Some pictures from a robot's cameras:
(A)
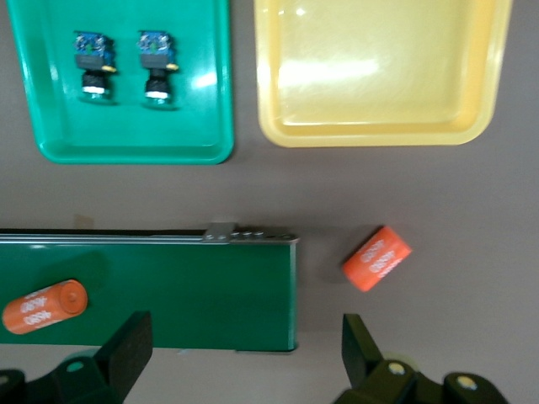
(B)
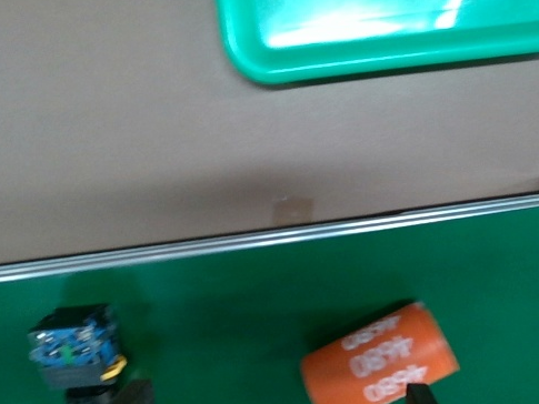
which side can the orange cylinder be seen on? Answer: right
